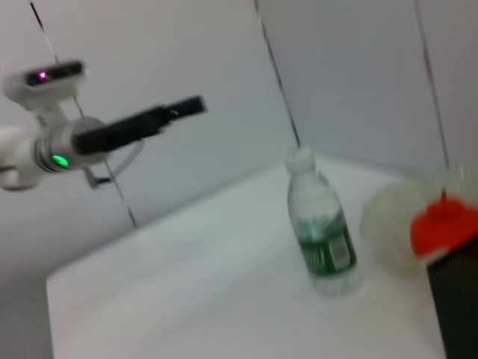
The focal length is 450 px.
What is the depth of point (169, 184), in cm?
94.0
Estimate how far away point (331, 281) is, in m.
0.512
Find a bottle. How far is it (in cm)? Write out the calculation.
Location: (316, 212)
Opposite edges: (294, 149), (343, 295)
Size in the image = √((343 − 294)² + (295 − 149)²) = 154 px
Physical size ≈ 17.7 cm
Distance from the camera = focal length × physical size ÷ size in the image = 450 × 17.7 ÷ 154 = 51.7 cm
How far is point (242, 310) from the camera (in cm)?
55.8
